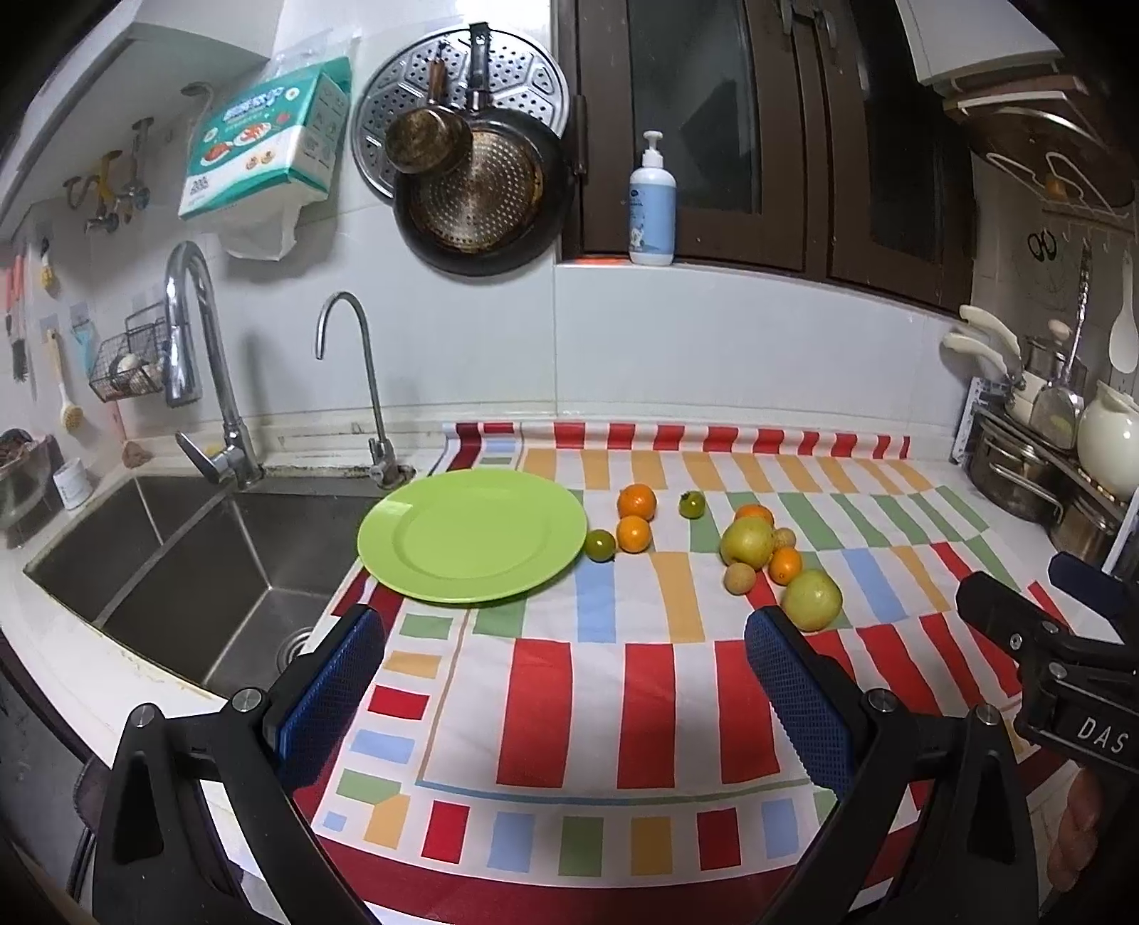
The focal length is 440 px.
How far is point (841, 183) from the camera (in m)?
0.45
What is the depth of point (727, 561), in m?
0.36
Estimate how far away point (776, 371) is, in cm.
55.0
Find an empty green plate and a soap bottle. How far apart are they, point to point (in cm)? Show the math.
Empty green plate: at (472, 536), depth: about 41.7 cm
Soap bottle: at (652, 206), depth: about 46.0 cm
Gap in the image plane: about 44.4 cm
Depth gap = 46.0 - 41.7 = 4.3 cm
Total distance = sqrt(gap in the image plane^2 + depth gap^2) = sqrt(44.4^2 + 4.3^2) = 44.6 cm
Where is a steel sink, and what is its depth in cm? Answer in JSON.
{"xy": [200, 569], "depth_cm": 47.2}
